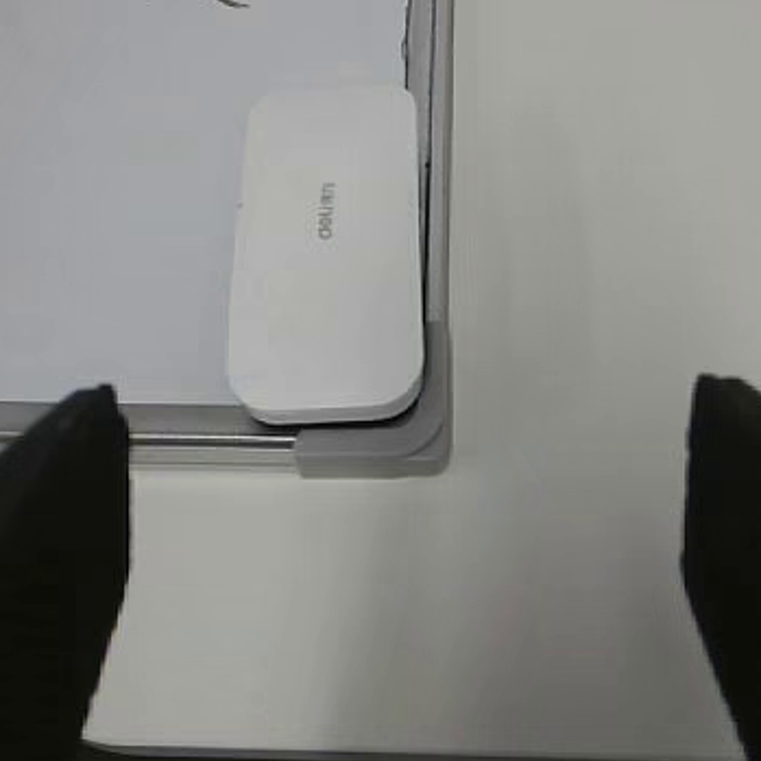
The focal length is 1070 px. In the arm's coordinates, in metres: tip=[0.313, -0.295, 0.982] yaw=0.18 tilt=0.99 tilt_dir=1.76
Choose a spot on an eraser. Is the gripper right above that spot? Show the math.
Eraser: pixel (325, 256)
Where the gripper would land: (409, 727)
Gap right in the picture: about -0.024 m
Gap up in the picture: about 0.135 m
Picture right, in the arm's axes = (cos(yaw), sin(yaw)) = (cos(0.18), sin(0.18)) = (0.984, 0.179)
Picture up, in the arm's axes = (-sin(yaw), cos(yaw)) = (-0.179, 0.984)
Move = gap right * picture right + gap up * picture up = -0.024 * (0.984, 0.179) + 0.135 * (-0.179, 0.984) = (-0.048, 0.129) m
Goal = tip + move = (0.313, -0.295) + (-0.048, 0.129) = (0.265, -0.166) m
Distance to move = sqrt((-0.048)^2 + 0.129^2) = 0.138 m
Lined up (within 0.02 m)? 0.138 >= 0.02, so no
